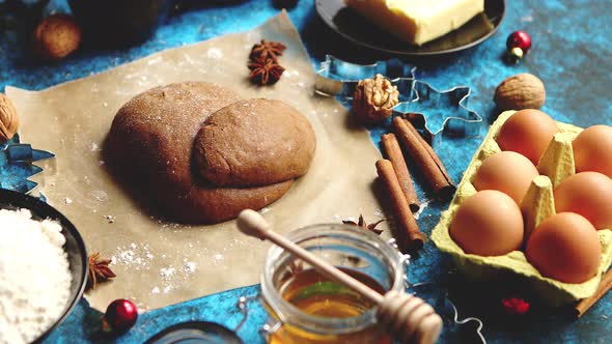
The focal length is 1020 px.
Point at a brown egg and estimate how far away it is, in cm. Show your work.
Pixel: (565, 248)
Edge pixels: (529, 237), (600, 259)
Apparent size = sqrt((600 - 529)**2 + (259 - 237)**2) = 74 px
Real size ~ 4.5 cm
Depth = focal length * real size / apparent size = 1020 * 4.5 / 74 = 62.0 cm
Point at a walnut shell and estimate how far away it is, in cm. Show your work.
Pixel: (520, 92)
Edge pixels: (495, 96), (544, 89)
Apparent size = sqrt((544 - 495)**2 + (96 - 89)**2) = 49 px
Real size ~ 3.9 cm
Depth = focal length * real size / apparent size = 1020 * 3.9 / 49 = 81.2 cm
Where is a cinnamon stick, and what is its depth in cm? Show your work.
Pixel: (400, 209)
Edge pixels: (383, 159), (414, 250)
Apparent size = sqrt((414 - 383)**2 + (250 - 159)**2) = 96 px
Real size ~ 6.8 cm
Depth = focal length * real size / apparent size = 1020 * 6.8 / 96 = 72.2 cm
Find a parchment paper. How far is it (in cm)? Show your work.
Pixel: (181, 246)
Edge pixels: (40, 187), (377, 149)
Apparent size = sqrt((377 - 40)**2 + (187 - 149)**2) = 339 px
Real size ~ 25.2 cm
Depth = focal length * real size / apparent size = 1020 * 25.2 / 339 = 75.8 cm
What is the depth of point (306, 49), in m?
0.89
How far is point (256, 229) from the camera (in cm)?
59.0
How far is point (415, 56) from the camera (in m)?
0.85
